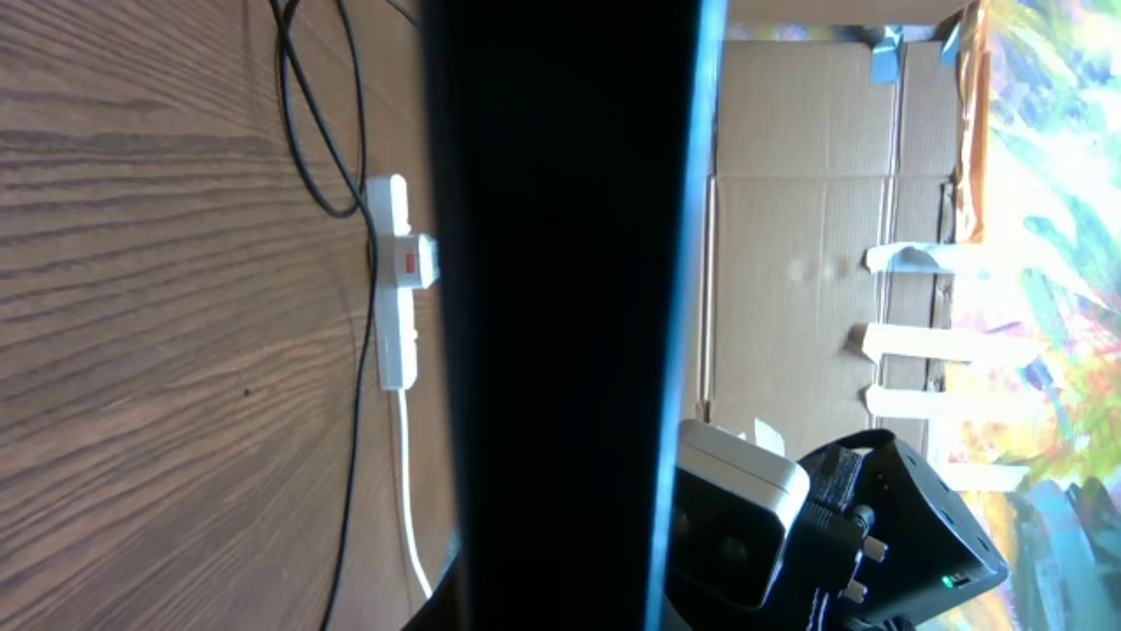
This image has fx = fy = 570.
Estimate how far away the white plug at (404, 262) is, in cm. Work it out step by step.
Physical size ≈ 20.2 cm
Endpoints: (399, 175), (411, 383)
Apparent size = √((411 − 399)² + (383 − 175)²) = 208 px
Distance from the camera = focal length × physical size / apparent size = 570 × 20.2 / 208 = 55.4 cm
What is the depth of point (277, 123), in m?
0.346
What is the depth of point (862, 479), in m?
0.221
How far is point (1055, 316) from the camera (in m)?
1.001
